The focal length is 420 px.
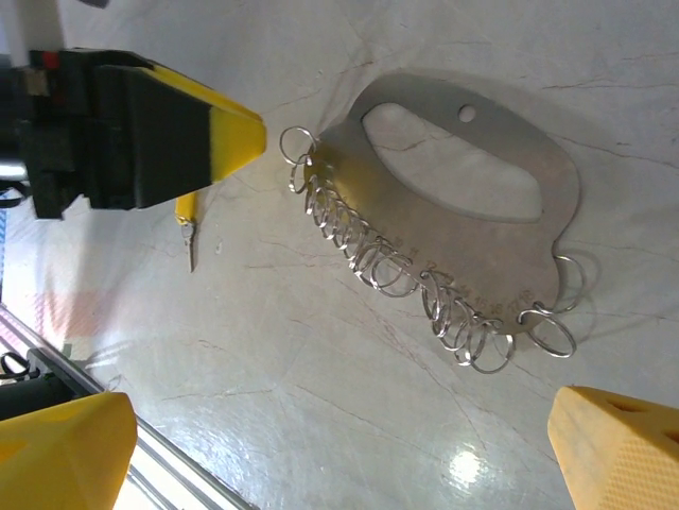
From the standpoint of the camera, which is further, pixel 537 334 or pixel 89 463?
pixel 537 334

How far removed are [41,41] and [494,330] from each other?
0.720 ft

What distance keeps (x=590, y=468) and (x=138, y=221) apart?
1.220ft

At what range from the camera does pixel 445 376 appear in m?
0.193

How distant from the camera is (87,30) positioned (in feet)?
1.440

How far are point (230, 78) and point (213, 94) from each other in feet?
0.213

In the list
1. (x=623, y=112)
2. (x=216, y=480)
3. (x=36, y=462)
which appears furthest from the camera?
(x=216, y=480)

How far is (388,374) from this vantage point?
0.211 m

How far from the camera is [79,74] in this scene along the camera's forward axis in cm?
16.5

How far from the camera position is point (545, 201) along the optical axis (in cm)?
16.6

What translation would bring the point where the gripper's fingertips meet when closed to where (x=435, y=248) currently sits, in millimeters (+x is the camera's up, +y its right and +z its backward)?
(39, 45, -101)

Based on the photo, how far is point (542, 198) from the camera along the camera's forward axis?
167 millimetres

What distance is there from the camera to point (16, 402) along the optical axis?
0.417m

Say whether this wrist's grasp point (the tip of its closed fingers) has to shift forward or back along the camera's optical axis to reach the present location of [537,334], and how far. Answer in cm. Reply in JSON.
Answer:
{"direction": "forward", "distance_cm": 7.6}

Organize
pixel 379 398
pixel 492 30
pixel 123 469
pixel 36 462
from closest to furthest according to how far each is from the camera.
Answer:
pixel 36 462 < pixel 123 469 < pixel 492 30 < pixel 379 398

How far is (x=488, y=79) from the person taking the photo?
0.181m

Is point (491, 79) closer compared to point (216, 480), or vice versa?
point (491, 79)

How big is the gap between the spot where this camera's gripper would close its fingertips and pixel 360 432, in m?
0.142

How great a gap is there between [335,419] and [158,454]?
201 millimetres

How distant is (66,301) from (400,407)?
0.430m

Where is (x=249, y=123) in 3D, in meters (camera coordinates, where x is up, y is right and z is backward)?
(0.064, -0.041, -0.201)

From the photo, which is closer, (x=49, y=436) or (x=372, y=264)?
(x=49, y=436)

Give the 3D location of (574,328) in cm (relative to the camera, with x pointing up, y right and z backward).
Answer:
(-2.8, 9.3, -16.1)

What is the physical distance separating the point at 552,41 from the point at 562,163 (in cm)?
4.9

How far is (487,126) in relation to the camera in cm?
18.1

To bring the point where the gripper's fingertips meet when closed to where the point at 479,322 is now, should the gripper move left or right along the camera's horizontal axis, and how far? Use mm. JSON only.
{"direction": "right", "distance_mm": 62}

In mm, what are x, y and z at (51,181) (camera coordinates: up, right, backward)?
(30, -114, -167)
